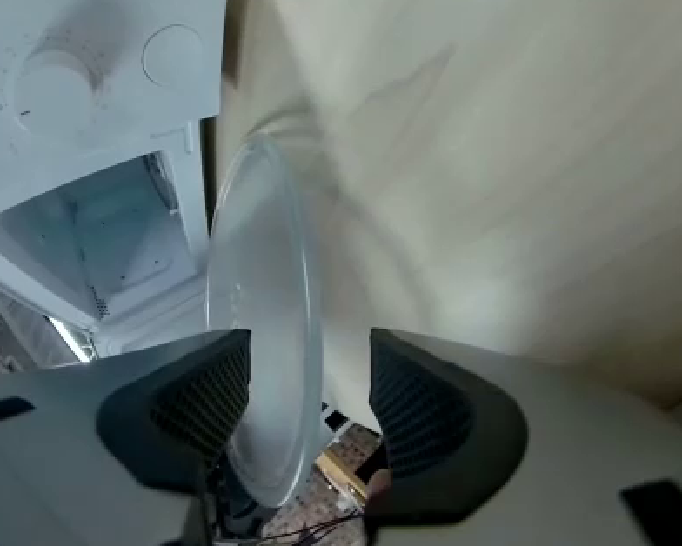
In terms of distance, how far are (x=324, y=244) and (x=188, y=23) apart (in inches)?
6.05

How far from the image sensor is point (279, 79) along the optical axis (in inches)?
4.54

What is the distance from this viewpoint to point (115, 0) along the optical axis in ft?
0.150

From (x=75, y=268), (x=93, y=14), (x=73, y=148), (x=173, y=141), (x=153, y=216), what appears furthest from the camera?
(x=153, y=216)

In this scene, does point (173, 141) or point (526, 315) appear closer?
point (526, 315)

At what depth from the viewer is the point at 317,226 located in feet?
0.544

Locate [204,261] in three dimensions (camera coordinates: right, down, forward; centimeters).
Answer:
(-22.0, -1.1, 39.4)

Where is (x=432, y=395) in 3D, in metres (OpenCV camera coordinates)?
(0.026, 0.036, 0.075)

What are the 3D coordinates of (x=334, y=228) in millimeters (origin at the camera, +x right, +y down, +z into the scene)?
(-3, -26, 155)

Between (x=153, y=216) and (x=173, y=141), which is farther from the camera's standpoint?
(x=153, y=216)

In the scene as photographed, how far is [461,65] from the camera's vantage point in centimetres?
6.2

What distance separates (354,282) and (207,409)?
4.49 inches

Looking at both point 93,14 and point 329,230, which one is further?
point 329,230

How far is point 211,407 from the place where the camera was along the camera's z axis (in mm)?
80

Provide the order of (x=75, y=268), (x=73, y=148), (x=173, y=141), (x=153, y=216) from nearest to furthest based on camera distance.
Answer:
1. (x=73, y=148)
2. (x=173, y=141)
3. (x=75, y=268)
4. (x=153, y=216)

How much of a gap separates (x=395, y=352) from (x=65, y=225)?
548mm

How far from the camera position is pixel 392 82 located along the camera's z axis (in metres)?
0.080

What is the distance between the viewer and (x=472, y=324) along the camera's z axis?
0.401 ft

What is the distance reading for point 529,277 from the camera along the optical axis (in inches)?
3.54

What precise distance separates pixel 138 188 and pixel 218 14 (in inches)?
19.00

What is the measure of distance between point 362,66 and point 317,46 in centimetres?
2.8

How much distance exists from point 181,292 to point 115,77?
1.230ft

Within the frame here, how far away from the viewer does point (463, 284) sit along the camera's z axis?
113mm
